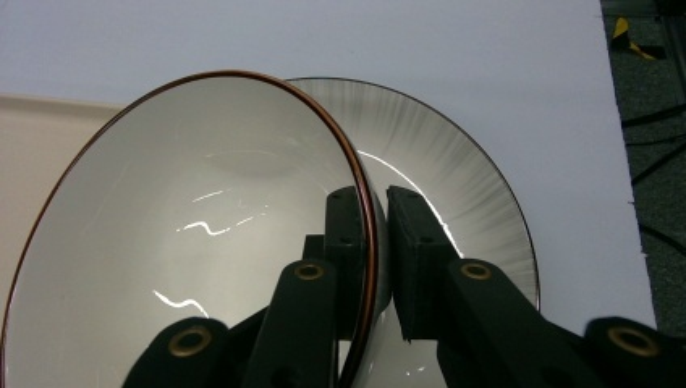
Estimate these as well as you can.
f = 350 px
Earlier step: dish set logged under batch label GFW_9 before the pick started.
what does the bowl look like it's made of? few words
Glazed ceramic, by the look
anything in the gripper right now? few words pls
The rim of a bowl
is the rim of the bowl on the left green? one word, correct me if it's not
Brown
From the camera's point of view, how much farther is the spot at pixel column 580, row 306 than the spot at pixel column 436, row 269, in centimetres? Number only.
7.2
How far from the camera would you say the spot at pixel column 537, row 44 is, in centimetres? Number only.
20.3
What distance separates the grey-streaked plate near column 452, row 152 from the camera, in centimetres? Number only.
15.7
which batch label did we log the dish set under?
The dish set was logged under batch label GFW_9.
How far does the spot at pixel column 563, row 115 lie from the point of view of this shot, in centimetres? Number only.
18.3
